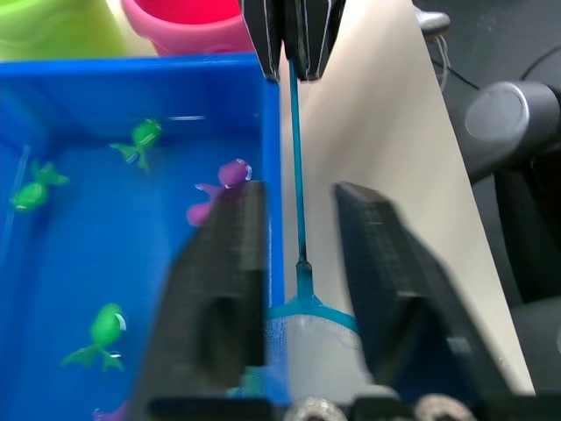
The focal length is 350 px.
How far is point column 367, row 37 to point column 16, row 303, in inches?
14.1 in

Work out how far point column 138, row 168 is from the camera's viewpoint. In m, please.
0.261 m

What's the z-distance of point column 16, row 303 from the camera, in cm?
22.3 cm

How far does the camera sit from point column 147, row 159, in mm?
263 mm

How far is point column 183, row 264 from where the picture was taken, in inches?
2.5 in

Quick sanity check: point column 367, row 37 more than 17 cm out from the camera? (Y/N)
Y

